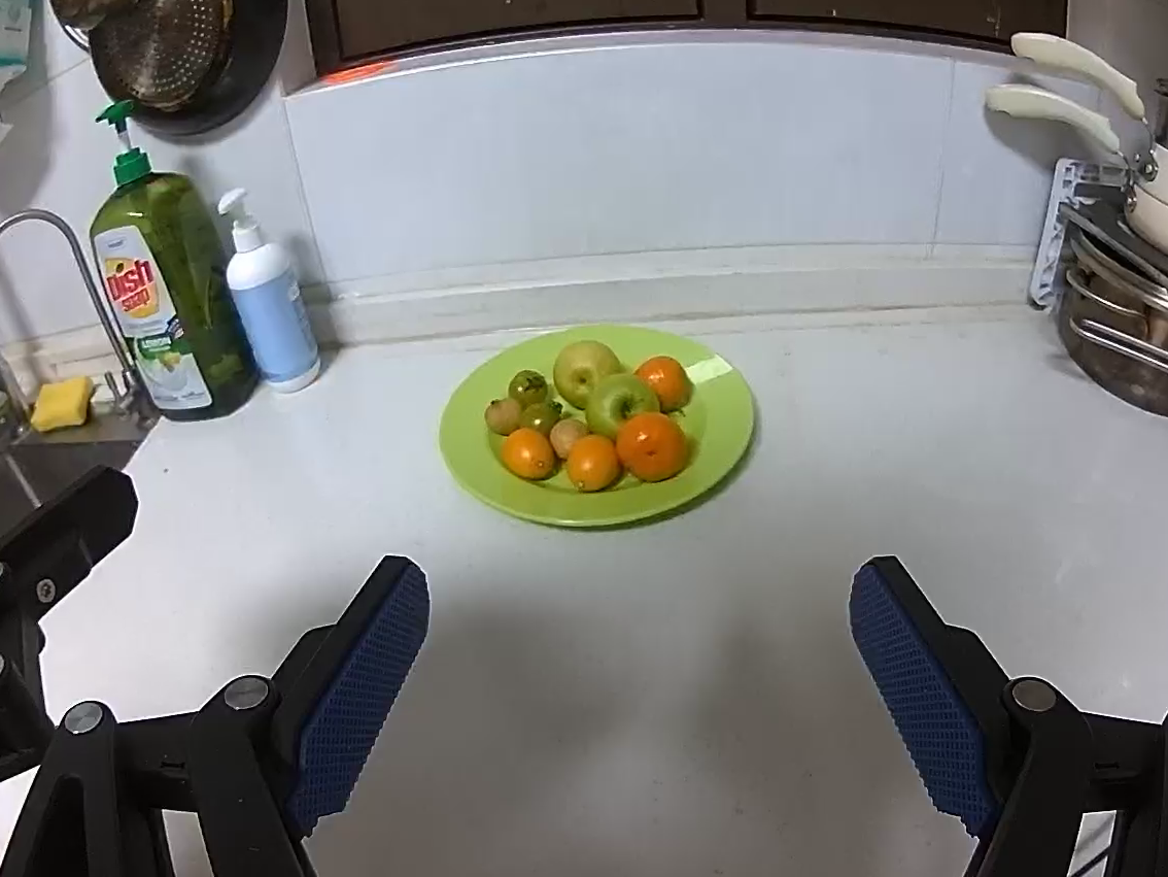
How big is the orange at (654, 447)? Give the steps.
True span ≈ 4.2 cm
Edge pixels: (616, 447), (686, 447)
Apparent span = 686 − 616 = 70 px
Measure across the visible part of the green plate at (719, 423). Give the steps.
True span ≈ 21.9 cm
Edge pixels: (440, 426), (753, 426)
Apparent span = 753 − 440 = 313 px
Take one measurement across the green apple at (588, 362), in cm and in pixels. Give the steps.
True span ≈ 4.8 cm
Edge pixels: (557, 392), (607, 346)
Apparent span = √((607 − 557)² + (392 − 346)²) = 68 px
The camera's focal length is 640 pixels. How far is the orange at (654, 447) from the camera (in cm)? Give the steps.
Depth = focal length × true span ÷ apparent span = 640 × 4.2 ÷ 70 = 38.4 cm
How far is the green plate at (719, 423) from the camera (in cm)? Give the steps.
Depth = focal length × true span ÷ apparent span = 640 × 21.9 ÷ 313 = 44.8 cm
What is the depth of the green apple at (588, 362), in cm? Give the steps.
Depth = focal length × true span ÷ apparent span = 640 × 4.8 ÷ 68 = 45.2 cm
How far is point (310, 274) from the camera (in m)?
0.551
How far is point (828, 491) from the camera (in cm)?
39.4
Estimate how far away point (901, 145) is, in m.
0.508
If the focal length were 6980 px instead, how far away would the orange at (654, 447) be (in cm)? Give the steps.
Depth = focal length × true span ÷ apparent span = 6980 × 4.2 ÷ 70 = 418.8 cm
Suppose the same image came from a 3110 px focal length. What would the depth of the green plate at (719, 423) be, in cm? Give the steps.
Depth = focal length × true span ÷ apparent span = 3110 × 21.9 ÷ 313 = 217.6 cm
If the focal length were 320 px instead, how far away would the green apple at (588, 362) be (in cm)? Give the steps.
Depth = focal length × true span ÷ apparent span = 320 × 4.8 ÷ 68 = 22.6 cm
